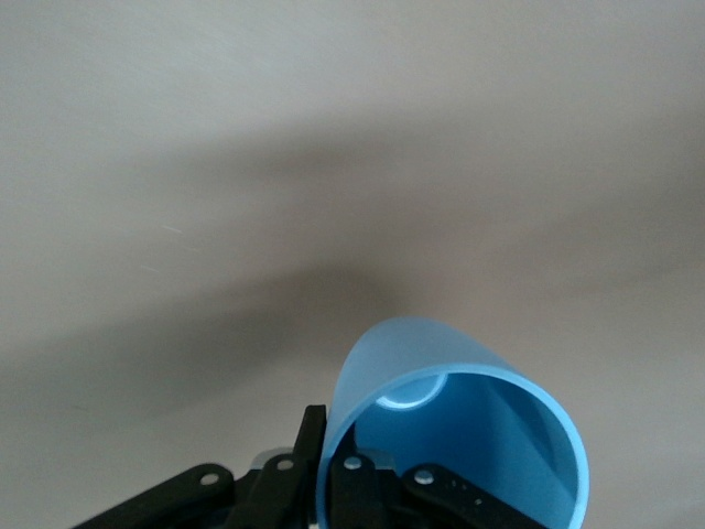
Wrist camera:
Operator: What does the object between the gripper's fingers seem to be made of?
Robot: Smooth plastic
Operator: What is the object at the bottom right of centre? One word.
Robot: Cup
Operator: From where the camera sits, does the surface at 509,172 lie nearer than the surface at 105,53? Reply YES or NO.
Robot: NO
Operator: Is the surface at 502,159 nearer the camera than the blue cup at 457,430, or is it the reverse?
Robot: The blue cup at 457,430.
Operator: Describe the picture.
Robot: A black robot gripper holds a light blue cup by its rim above a plain, pale grey surface with soft shadows.
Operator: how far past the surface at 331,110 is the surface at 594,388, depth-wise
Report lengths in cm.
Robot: 12.6 cm farther.
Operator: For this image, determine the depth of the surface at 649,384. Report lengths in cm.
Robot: The surface at 649,384 sits about 38.1 cm away.
